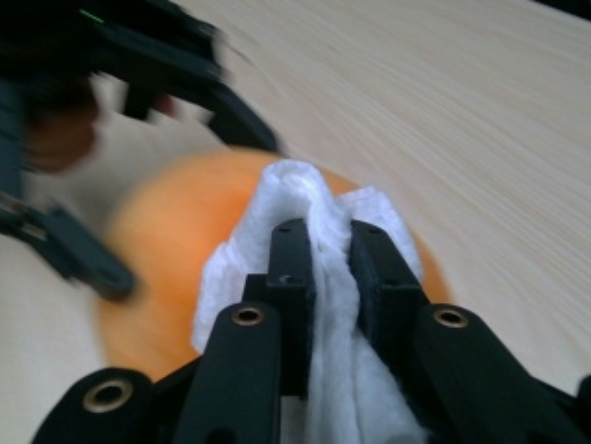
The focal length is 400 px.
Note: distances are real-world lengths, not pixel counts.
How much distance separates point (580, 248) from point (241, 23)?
0.379m

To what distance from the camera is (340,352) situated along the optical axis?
0.245ft

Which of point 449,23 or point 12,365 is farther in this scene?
point 449,23

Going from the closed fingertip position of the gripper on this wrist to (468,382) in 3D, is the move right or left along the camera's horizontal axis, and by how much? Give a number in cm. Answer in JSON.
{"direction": "right", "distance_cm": 1.7}

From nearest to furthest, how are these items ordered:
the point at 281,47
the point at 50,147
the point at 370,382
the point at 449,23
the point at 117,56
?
the point at 370,382, the point at 117,56, the point at 50,147, the point at 281,47, the point at 449,23

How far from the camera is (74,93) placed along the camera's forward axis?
174 millimetres

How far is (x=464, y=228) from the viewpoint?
9.82 inches

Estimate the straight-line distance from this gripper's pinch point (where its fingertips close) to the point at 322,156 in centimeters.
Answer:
18.8

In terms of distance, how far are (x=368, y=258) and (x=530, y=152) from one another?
0.882 feet

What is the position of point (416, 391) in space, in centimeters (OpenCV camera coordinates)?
(2.0, 2.8, 6.7)

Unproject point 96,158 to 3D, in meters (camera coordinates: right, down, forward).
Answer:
(-0.147, -0.047, 0.293)

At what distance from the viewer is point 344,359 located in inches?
2.89

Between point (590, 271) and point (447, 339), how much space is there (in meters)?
0.219

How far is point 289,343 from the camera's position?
7.4 centimetres

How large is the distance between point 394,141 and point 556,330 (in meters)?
0.162

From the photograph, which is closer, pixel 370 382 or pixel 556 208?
pixel 370 382

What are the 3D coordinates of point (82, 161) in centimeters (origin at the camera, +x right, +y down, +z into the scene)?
(-11.0, -3.1, 20.4)

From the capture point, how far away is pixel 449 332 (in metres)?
0.065

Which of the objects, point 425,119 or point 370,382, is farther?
point 425,119

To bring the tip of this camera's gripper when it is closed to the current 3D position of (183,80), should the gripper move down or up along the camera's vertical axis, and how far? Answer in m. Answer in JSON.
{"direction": "up", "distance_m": 0.066}

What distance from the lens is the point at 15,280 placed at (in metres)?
0.225

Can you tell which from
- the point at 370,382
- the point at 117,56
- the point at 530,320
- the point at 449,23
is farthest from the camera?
the point at 449,23

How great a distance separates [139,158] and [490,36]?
36.4 cm

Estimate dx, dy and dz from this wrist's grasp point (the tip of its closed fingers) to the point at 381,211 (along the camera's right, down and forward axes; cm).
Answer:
(2.0, -1.0, 0.9)

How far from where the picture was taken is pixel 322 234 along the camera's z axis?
0.098 meters

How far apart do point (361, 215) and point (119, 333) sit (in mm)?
75

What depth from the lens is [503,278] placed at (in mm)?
226
